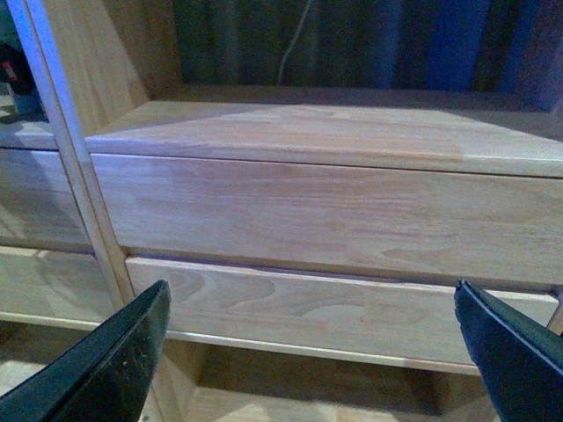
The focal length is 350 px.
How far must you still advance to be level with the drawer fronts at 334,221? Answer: 0.26 m
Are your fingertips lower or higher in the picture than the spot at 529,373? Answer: higher
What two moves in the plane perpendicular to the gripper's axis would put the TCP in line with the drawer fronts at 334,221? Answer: right 0.05 m, down 0.13 m
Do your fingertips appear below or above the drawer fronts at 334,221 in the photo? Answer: below
